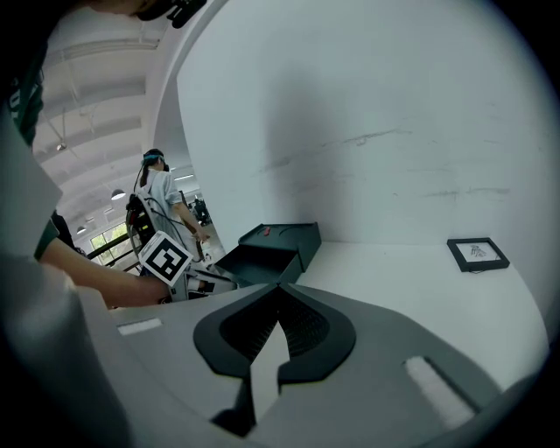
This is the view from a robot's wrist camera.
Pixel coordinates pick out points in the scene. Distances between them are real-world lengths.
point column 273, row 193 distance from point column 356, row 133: 31.7 cm.
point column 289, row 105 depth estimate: 30.5 cm.
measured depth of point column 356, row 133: 25.2 cm.
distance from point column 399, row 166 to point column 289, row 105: 32.9 cm.
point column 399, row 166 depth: 22.6 cm.
